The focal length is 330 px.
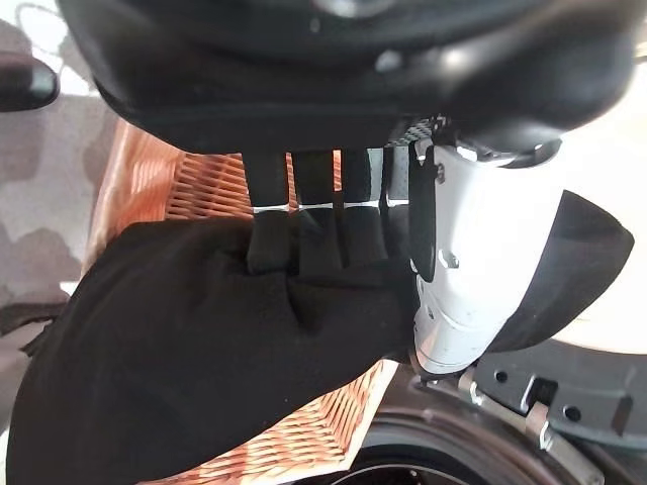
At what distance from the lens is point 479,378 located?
264mm

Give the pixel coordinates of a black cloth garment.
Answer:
(203, 345)

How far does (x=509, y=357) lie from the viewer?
0.25m

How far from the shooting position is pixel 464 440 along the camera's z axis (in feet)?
0.84

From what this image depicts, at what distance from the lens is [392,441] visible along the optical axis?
279 millimetres
